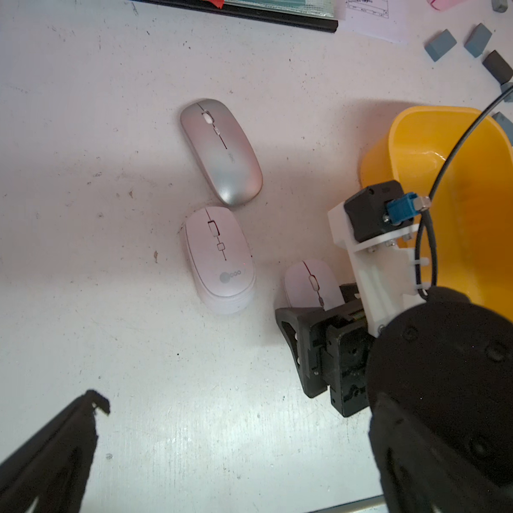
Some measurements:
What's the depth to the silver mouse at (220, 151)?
297 millimeters
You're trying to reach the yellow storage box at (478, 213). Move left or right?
right
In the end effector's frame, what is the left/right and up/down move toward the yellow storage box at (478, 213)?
right by 305 millimeters, then down by 31 millimeters
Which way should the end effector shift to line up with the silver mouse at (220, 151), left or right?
left
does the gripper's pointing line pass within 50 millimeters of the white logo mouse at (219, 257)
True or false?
true
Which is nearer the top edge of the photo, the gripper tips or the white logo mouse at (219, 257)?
the white logo mouse at (219, 257)
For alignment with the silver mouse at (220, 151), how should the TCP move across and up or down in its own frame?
left by 11 millimeters, then up by 42 millimeters
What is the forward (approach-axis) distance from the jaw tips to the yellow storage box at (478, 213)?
274 millimeters
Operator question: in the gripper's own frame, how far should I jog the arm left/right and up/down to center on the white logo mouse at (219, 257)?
left by 11 millimeters, then down by 35 millimeters
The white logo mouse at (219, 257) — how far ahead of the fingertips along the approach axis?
171 millimeters
